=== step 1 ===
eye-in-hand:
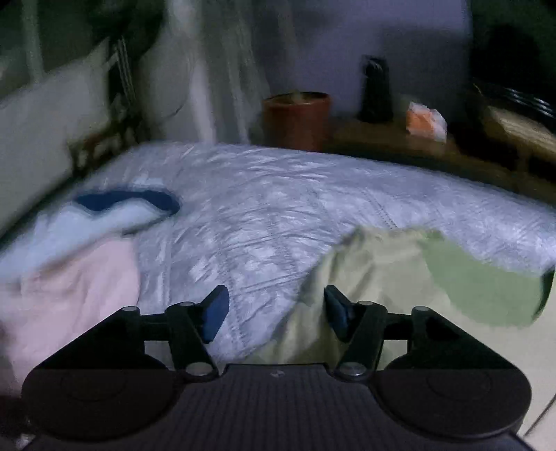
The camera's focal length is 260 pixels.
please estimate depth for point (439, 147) approx. 25.9 inches
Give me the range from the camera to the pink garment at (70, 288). approx. 6.9 inches
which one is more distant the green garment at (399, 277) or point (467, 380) the green garment at (399, 277)
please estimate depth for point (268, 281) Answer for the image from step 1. approx. 7.7 inches
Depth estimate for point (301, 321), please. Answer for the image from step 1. approx. 6.2 inches
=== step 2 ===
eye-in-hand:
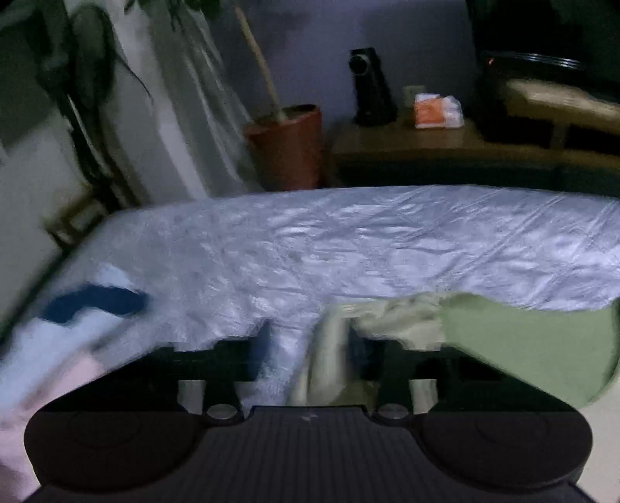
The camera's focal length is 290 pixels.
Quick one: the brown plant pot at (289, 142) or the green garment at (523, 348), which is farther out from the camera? the brown plant pot
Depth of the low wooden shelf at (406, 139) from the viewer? approx. 27.1 inches
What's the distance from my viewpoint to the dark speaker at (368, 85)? approx. 29.0 inches
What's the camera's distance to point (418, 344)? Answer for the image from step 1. approx. 2.5 inches
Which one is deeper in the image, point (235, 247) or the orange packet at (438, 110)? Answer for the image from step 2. the orange packet at (438, 110)
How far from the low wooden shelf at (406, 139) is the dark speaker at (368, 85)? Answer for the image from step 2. approx. 8.8 inches
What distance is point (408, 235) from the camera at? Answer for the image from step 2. approx. 8.3 inches
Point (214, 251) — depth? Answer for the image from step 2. approx. 10.7 inches
